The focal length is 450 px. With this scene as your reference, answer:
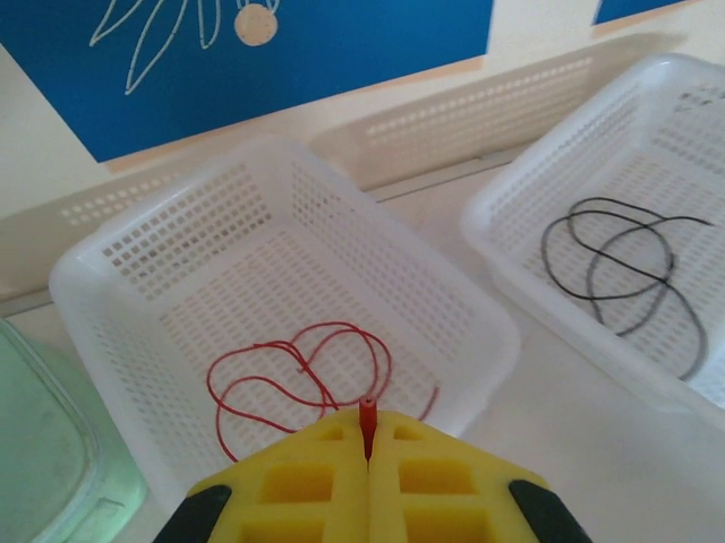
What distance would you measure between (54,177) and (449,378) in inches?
16.87

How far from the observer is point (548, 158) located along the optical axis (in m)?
0.433

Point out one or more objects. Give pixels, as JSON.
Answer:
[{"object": "black cable", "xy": [617, 266]}, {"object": "red cable", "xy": [367, 414]}]

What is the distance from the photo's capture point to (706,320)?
41.4cm

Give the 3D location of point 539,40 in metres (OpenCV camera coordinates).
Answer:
(0.191, -0.250, 0.478)

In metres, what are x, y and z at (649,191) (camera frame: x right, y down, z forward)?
(0.325, -0.090, 0.501)

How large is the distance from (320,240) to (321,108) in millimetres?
140

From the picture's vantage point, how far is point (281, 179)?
1.594 feet

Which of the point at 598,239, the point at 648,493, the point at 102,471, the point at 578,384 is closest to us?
the point at 102,471

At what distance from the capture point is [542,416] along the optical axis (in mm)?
389

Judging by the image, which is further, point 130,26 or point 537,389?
point 537,389

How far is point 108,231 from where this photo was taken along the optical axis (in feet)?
1.366

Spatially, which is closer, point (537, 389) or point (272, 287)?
point (537, 389)

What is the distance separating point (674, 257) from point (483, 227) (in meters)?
0.222

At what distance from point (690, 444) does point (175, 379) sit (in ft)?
1.490

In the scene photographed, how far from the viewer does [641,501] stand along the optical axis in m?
0.347

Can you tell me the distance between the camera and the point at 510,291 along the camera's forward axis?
42.9 centimetres

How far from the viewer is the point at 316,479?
0.238 feet
